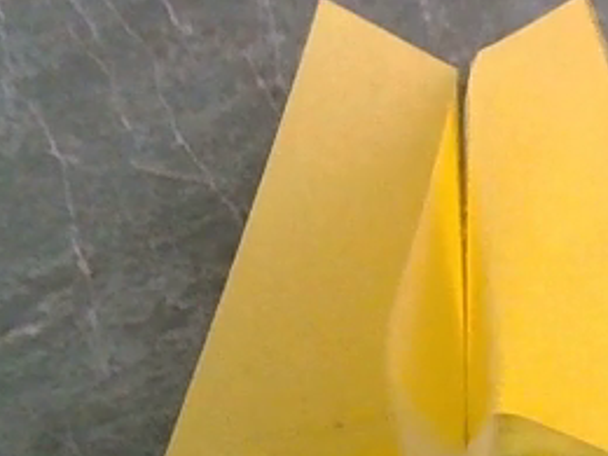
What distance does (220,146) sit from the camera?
0.122m

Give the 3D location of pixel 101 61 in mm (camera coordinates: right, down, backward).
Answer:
(-25, -21, -121)

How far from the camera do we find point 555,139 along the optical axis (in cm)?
12.1

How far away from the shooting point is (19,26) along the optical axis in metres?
0.121

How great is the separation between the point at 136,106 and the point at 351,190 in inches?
1.16

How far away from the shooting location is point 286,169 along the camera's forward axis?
121mm

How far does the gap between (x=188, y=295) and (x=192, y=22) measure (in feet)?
0.116

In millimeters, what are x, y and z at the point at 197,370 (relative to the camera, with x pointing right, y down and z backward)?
(-13, 17, -120)

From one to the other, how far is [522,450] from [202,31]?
0.069 m

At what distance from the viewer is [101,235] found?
4.77 inches

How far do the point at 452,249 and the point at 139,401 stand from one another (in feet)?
0.142

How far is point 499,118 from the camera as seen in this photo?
0.120 metres

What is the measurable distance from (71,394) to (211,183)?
31 millimetres

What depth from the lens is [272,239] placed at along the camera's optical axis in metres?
0.120

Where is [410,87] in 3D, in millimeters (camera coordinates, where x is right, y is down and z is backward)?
(14, -19, -121)

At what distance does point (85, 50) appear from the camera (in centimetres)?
12.1

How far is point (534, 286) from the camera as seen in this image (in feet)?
0.379

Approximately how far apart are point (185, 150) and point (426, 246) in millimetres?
33
